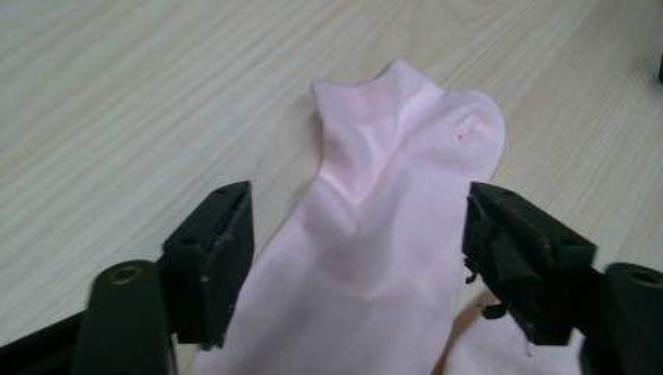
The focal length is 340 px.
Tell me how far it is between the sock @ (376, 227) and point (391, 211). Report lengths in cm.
1.1 cm

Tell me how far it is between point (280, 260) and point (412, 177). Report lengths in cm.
6.8 cm

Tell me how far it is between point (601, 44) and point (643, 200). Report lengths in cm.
10.0 cm

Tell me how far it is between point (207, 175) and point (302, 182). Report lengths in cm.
4.1 cm

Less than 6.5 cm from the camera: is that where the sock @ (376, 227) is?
No

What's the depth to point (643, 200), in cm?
17.3 cm

